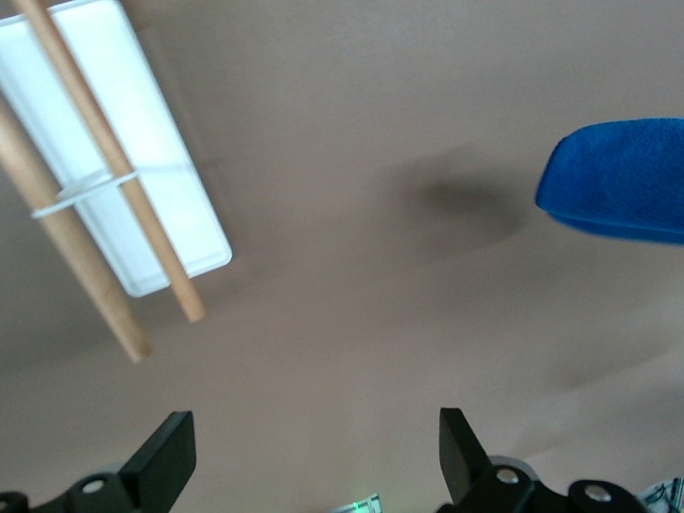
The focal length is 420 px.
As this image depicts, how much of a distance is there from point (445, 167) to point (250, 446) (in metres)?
0.410

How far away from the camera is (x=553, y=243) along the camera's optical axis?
0.521 m

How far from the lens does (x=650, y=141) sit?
29.5 centimetres

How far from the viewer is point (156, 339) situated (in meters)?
0.436

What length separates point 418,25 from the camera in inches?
15.23

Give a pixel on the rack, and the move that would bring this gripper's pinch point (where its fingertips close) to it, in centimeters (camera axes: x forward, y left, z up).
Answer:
[181, 203], offset (22.3, 14.3, 11.6)

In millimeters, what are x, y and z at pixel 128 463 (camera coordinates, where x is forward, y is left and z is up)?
(115, 61, -57)

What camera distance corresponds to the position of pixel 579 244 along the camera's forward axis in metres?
0.533

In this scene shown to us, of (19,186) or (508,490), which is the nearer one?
(508,490)

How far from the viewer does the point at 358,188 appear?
431 millimetres

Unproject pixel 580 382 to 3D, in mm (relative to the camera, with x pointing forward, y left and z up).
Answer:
(634, -363, -187)

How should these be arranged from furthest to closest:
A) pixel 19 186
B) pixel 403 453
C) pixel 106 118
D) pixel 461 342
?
1. pixel 403 453
2. pixel 461 342
3. pixel 106 118
4. pixel 19 186

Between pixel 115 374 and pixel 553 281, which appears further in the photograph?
pixel 553 281

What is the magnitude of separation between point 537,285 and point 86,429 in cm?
56.5

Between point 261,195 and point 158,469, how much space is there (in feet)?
1.031

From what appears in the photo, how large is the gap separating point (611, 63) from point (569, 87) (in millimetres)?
55

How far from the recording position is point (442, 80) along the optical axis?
0.411 m

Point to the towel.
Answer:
[620, 199]

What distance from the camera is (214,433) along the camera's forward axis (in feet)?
1.634
